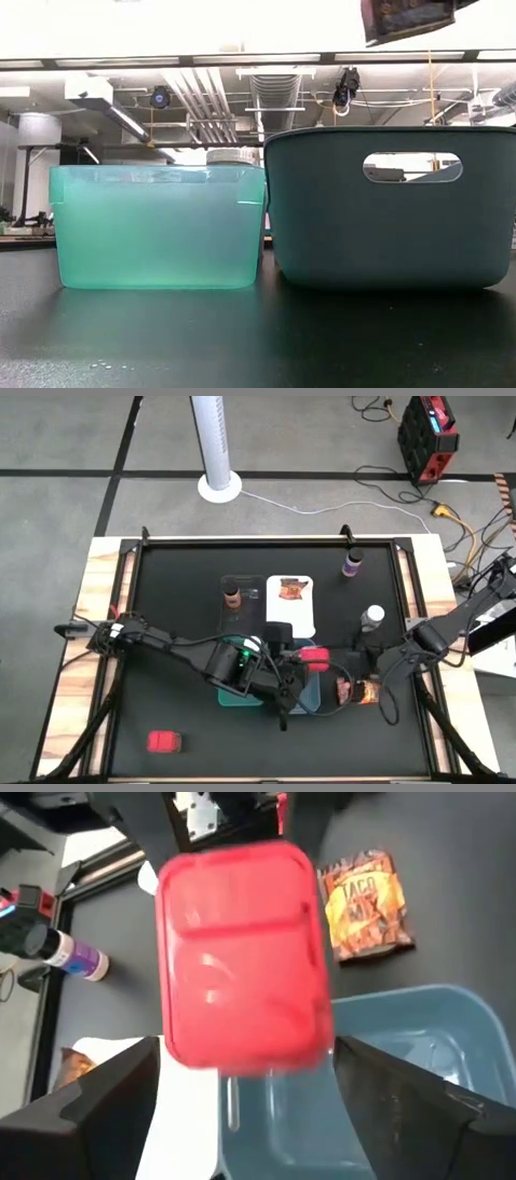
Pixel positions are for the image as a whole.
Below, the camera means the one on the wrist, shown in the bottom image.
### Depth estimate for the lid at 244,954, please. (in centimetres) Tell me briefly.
I'd estimate 9.9 centimetres.

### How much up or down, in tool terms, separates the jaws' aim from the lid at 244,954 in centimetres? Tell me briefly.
3.1 centimetres up in the tool frame.

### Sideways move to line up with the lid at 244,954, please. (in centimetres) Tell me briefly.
From here, 0.2 centimetres left.

